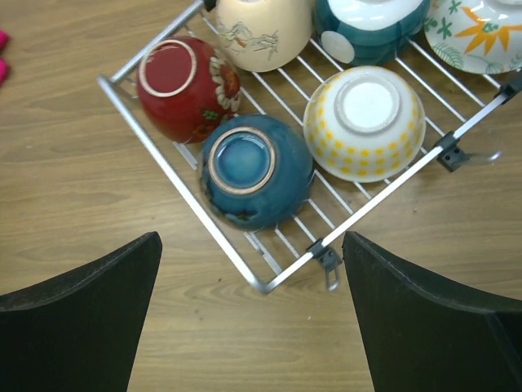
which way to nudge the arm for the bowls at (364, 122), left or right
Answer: Going by the photo, right.
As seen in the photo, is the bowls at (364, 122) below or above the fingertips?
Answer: In the photo, the bowls at (364, 122) is above the fingertips.
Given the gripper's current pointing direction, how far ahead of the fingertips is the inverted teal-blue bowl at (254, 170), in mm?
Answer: About 116 mm.
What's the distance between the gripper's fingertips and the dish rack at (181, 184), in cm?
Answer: Looks like 17.9 cm.
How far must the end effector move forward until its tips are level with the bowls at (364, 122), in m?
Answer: 0.149 m forward.
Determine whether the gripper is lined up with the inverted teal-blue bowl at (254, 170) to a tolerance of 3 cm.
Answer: no
